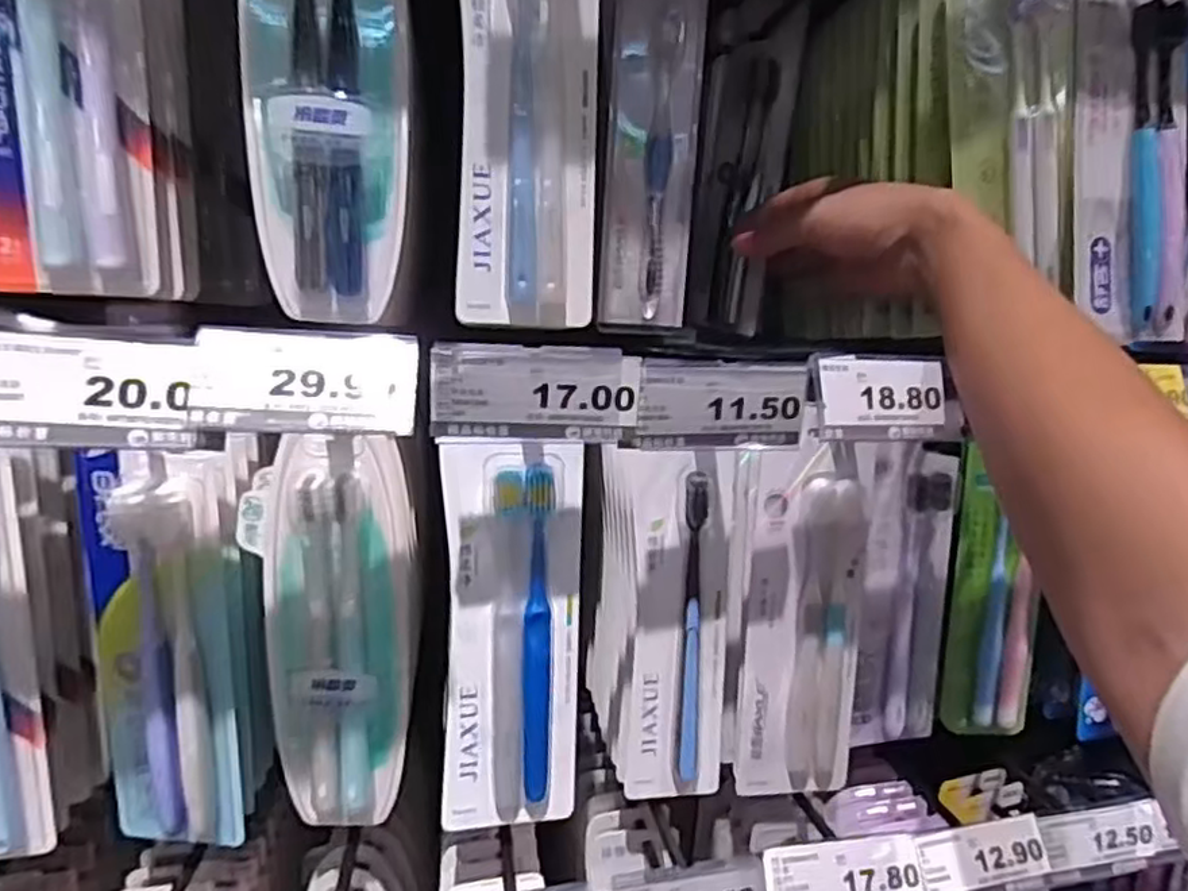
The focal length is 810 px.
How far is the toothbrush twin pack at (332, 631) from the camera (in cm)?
41.3
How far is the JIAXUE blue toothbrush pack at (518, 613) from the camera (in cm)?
41.7
